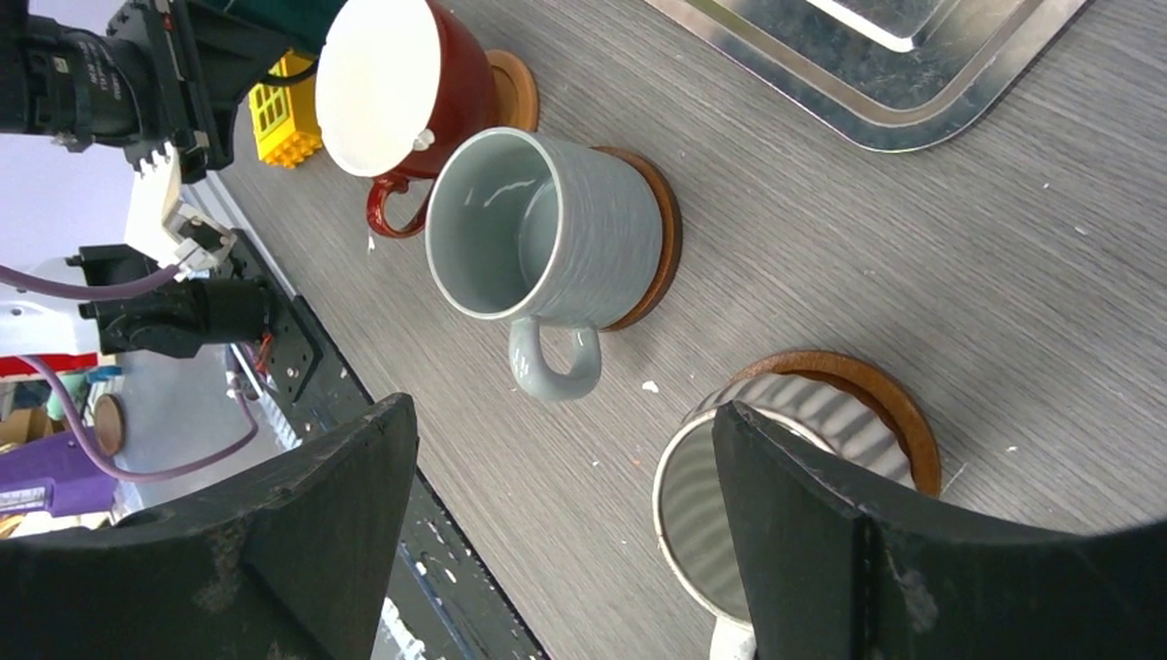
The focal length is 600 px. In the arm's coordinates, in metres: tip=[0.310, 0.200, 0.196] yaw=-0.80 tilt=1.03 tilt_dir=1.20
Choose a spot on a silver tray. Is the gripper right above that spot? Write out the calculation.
Silver tray: pixel (893, 68)
Where the gripper would land: (768, 379)
Offset right in the picture ≈ 0.057 m
Offset up in the picture ≈ 0.141 m
Picture right, in the arm's axes = (cos(yaw), sin(yaw)) = (cos(-0.80), sin(-0.80)) = (0.697, -0.717)
Picture up, in the arm's axes = (-sin(yaw), cos(yaw)) = (0.717, 0.697)
Move = offset right × picture right + offset up × picture up = 0.057 × (0.697, -0.717) + 0.141 × (0.717, 0.697) = (0.141, 0.057) m
Target = tip + move = (0.310, 0.200) + (0.141, 0.057) = (0.451, 0.257) m
Distance to move = √(0.141² + 0.057²) = 0.152 m
Lined up (within 0.02 m)? 0.152 ≥ 0.02, so no
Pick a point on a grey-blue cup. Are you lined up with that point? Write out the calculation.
Grey-blue cup: pixel (525, 172)
Where the gripper would land: (768, 379)
Offset right in the picture ≈ -0.120 m
Offset up in the picture ≈ 0.112 m
Picture right, in the arm's axes = (cos(yaw), sin(yaw)) = (cos(-0.80), sin(-0.80)) = (0.697, -0.717)
Picture up, in the arm's axes = (-sin(yaw), cos(yaw)) = (0.717, 0.697)
Move = offset right × picture right + offset up × picture up = -0.120 × (0.697, -0.717) + 0.112 × (0.717, 0.697) = (-0.003, 0.164) m
Target = tip + move = (0.310, 0.200) + (-0.003, 0.164) = (0.307, 0.364) m
Distance to move = √((-0.003)² + 0.164²) = 0.164 m
Lined up (within 0.02 m)? 0.164 ≥ 0.02, so no
